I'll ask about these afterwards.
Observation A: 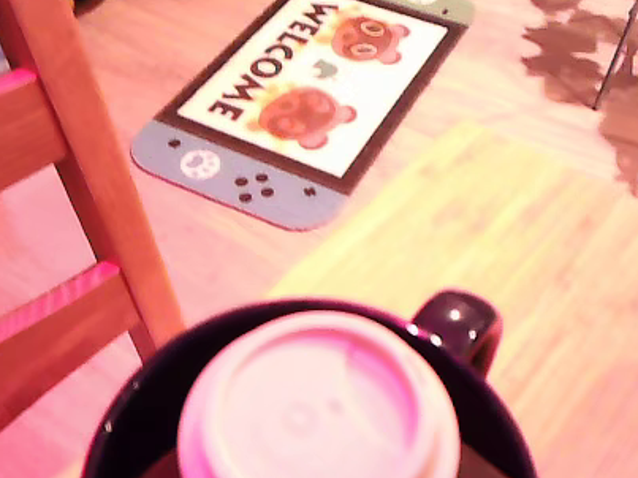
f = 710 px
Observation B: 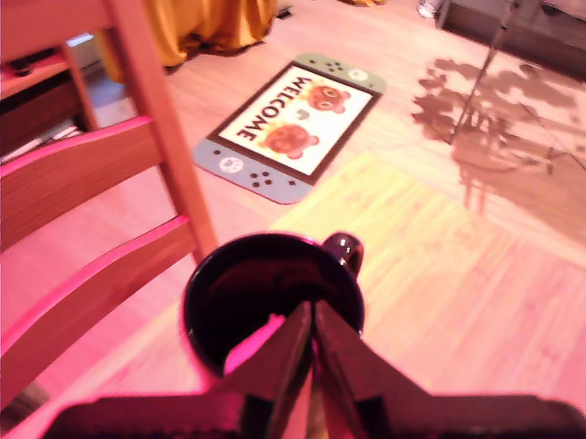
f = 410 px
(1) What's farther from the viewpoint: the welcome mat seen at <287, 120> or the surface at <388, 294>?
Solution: the welcome mat seen at <287, 120>
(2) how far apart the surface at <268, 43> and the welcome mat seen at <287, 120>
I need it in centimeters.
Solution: roughly 63.2 cm
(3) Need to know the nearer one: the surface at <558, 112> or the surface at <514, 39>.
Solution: the surface at <558, 112>
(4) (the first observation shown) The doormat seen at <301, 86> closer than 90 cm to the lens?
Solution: nope
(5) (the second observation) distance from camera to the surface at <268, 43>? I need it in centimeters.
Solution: roughly 201.9 cm
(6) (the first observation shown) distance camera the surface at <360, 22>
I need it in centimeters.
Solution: roughly 173.7 cm
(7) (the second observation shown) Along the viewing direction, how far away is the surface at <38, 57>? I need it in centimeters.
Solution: roughly 100.2 cm
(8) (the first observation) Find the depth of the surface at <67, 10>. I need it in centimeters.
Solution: roughly 34.1 cm
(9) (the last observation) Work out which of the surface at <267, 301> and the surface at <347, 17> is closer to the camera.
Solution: the surface at <267, 301>
